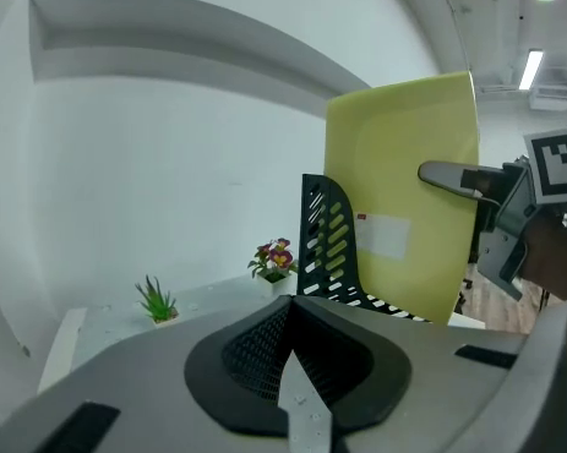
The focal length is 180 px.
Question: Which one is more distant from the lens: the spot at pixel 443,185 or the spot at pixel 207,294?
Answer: spot at pixel 207,294

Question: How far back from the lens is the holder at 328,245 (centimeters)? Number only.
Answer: 29

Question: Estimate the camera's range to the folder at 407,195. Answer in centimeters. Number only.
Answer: 21

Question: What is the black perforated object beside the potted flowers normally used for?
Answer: Holding files and documents

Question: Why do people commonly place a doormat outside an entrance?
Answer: People place a doormat there so that visitors can wipe dirt from their shoes before entering.

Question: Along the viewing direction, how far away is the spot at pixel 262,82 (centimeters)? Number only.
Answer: 52

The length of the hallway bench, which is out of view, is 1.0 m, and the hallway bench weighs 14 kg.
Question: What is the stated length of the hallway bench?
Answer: 1.0 m

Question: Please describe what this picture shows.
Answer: A robotic gripper holds a yellow folder at a black perforated file holder, with two small potted plants standing nearby against a white wall.

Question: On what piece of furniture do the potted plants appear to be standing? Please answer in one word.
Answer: Table

